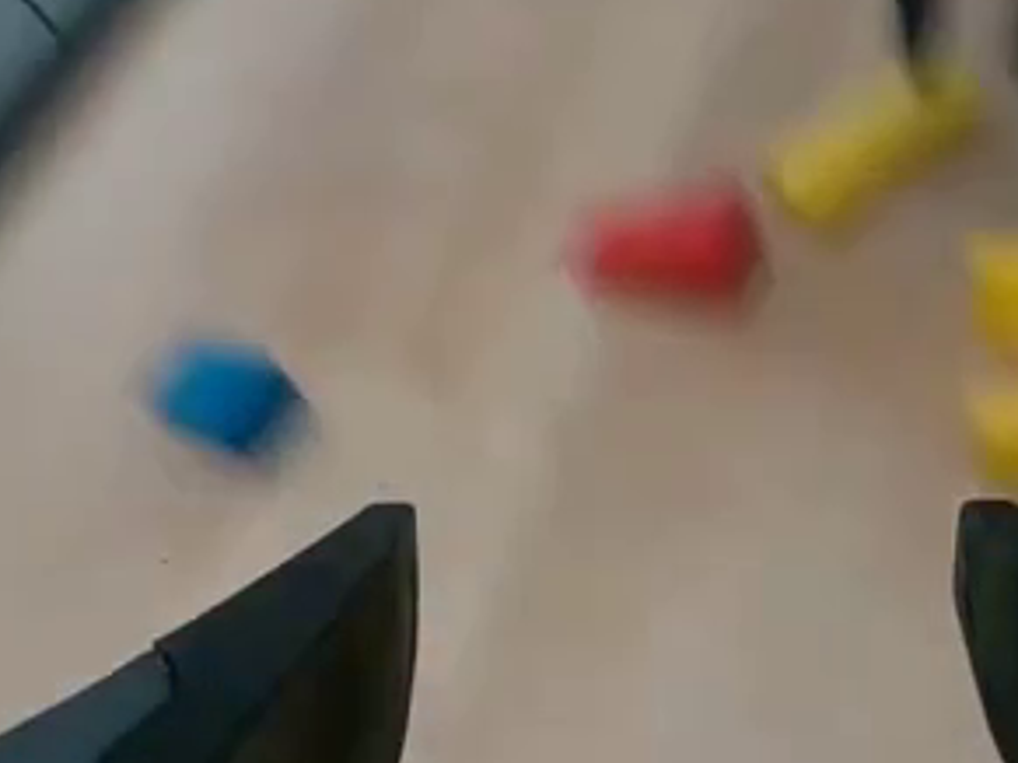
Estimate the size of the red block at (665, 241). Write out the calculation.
Physical size ≈ 5.7 cm
Edges: (585, 241), (757, 241)
Apparent size = 757 − 585 = 172 px
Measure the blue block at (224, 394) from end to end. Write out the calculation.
Physical size ≈ 4.1 cm
Edges: (169, 374), (288, 417)
Apparent size = √((288 − 169)² + (417 − 374)²) = 127 px
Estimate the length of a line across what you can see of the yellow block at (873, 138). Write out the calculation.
Physical size ≈ 3.0 cm
Edges: (852, 109), (903, 180)
Apparent size = √((903 − 852)² + (180 − 109)²) = 87 px
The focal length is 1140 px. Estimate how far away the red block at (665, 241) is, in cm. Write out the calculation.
Depth = focal length × physical size ÷ apparent size = 1140 × 5.7 ÷ 172 = 37.8 cm
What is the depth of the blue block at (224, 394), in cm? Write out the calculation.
Depth = focal length × physical size ÷ apparent size = 1140 × 4.1 ÷ 127 = 36.8 cm
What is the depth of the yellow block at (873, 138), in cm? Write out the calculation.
Depth = focal length × physical size ÷ apparent size = 1140 × 3.0 ÷ 87 = 39.3 cm
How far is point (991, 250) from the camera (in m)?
0.316
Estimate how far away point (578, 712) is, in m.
0.300
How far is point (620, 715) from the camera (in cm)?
29.7
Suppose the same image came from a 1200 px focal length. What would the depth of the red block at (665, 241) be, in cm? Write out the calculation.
Depth = focal length × physical size ÷ apparent size = 1200 × 5.7 ÷ 172 = 39.8 cm
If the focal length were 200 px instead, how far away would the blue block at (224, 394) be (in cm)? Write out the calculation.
Depth = focal length × physical size ÷ apparent size = 200 × 4.1 ÷ 127 = 6.5 cm
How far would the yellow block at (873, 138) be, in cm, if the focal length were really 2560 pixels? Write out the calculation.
Depth = focal length × physical size ÷ apparent size = 2560 × 3.0 ÷ 87 = 88.3 cm
